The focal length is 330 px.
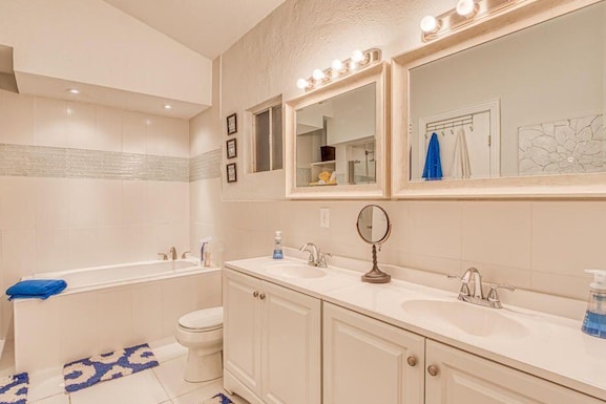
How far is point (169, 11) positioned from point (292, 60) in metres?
1.17

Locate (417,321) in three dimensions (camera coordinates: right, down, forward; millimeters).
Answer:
(375, 394, 1067)

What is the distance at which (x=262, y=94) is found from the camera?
2.57 meters

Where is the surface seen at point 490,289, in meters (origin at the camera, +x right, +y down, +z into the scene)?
(0.71, 0.33, 1.24)

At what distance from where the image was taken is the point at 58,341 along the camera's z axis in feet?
7.67

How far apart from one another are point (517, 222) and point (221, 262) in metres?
2.54

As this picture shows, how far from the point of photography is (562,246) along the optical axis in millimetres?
1121

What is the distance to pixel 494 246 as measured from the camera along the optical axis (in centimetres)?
128

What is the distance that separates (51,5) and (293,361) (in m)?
2.98

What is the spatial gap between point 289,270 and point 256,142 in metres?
1.21

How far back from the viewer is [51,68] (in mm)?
2416

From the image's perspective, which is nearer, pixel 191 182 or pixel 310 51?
pixel 310 51

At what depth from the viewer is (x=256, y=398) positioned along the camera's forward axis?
5.69 feet

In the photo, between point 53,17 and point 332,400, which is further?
point 53,17

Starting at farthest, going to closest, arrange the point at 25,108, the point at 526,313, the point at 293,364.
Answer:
the point at 25,108 → the point at 293,364 → the point at 526,313

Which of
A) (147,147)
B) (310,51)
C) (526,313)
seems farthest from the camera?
(147,147)

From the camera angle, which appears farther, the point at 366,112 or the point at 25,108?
the point at 25,108

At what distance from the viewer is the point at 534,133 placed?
1.17 m

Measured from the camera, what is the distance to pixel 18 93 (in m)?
2.83

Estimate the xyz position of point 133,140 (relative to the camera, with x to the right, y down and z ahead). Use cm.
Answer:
(-180, -66, 344)

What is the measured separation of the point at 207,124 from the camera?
3.39 m

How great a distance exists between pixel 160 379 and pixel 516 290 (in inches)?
86.6

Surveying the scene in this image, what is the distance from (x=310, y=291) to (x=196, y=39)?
257 cm
